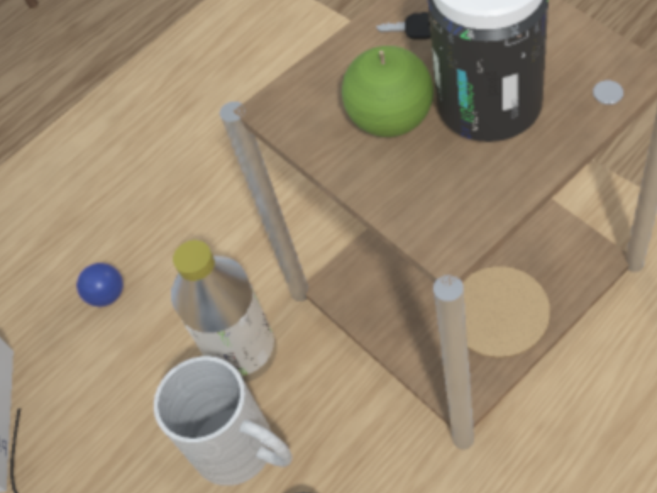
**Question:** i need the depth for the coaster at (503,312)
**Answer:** 0.872 m

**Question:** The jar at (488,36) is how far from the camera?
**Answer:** 0.561 m

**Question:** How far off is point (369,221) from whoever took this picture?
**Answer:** 0.634 m

